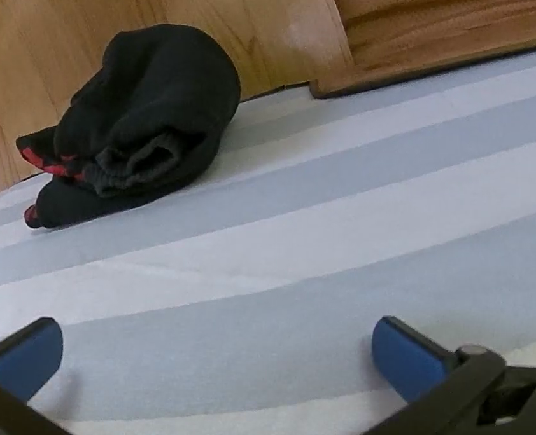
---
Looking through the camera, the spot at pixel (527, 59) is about 34.7 centimeters away.
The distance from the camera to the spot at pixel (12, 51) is 48.1 centimeters.
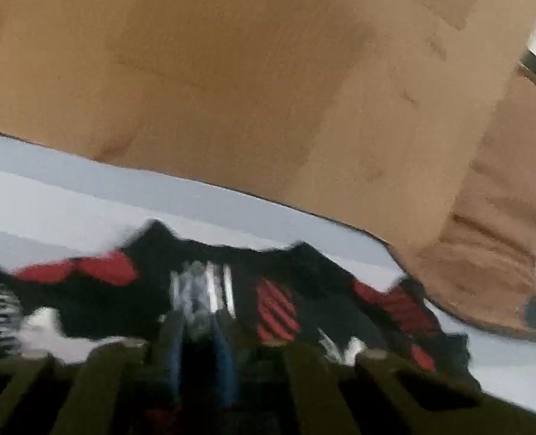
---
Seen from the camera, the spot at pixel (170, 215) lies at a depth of 31.2 centimeters.
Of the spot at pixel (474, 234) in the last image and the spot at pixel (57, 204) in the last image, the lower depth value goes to the spot at pixel (57, 204) in the last image.
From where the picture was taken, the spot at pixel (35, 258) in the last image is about 21.5 centimeters away.
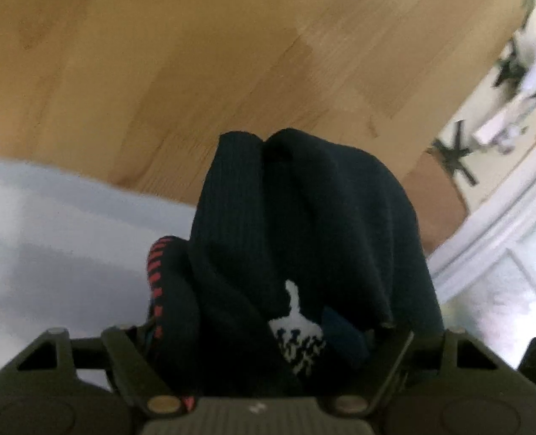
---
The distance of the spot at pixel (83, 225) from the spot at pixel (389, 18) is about 35.4 centimeters.
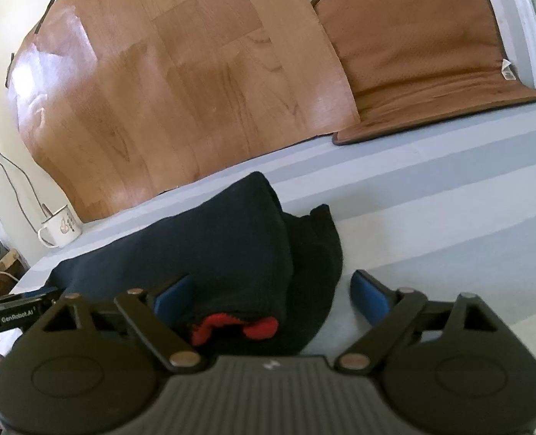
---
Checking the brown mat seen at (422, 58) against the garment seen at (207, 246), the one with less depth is the garment.
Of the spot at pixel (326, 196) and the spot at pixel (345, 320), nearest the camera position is the spot at pixel (345, 320).
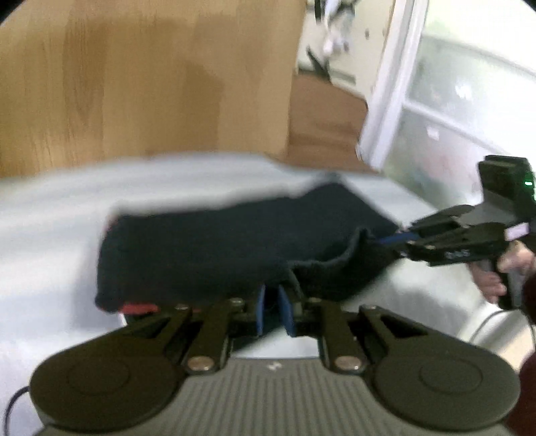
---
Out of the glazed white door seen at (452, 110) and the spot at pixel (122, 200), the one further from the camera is the glazed white door seen at (452, 110).
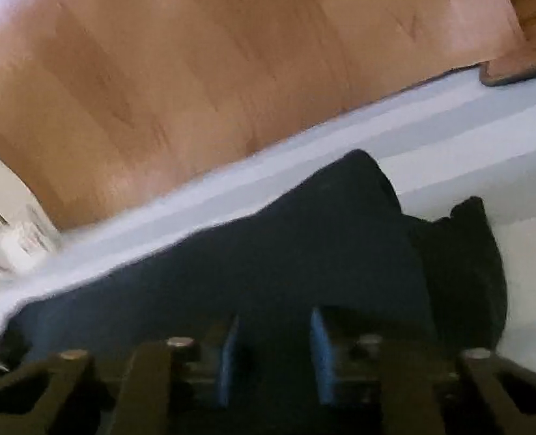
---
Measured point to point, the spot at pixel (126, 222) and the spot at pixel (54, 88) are 23.0 centimeters apart.
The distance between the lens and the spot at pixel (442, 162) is 26.3 centimeters.
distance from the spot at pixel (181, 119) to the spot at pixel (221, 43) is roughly 11.9 centimeters
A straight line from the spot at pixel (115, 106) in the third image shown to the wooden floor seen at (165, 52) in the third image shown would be 6.9 centimeters long.
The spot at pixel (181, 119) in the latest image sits 59.6 centimeters from the camera.
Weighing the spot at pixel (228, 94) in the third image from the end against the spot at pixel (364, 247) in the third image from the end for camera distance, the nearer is the spot at pixel (364, 247) in the third image from the end.
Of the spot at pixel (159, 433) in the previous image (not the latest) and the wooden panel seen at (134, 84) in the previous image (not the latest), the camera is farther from the wooden panel seen at (134, 84) in the previous image (not the latest).
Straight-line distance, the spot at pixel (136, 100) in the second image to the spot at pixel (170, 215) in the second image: 9.3 centimeters.
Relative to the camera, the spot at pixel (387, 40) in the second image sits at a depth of 35.7 centimeters.
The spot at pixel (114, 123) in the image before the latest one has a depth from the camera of 41.3 centimeters.
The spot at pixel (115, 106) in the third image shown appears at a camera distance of 25.8 centimeters.
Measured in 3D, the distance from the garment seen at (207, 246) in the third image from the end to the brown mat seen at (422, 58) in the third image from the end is 42.4 centimeters.
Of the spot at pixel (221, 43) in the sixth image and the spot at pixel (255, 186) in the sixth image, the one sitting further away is the spot at pixel (221, 43) in the sixth image.
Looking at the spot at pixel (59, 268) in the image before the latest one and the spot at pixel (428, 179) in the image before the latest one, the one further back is the spot at pixel (428, 179) in the image before the latest one.
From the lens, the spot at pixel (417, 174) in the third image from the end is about 21.2 centimeters away.
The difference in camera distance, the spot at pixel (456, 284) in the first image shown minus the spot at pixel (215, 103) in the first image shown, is -15.4 centimeters.
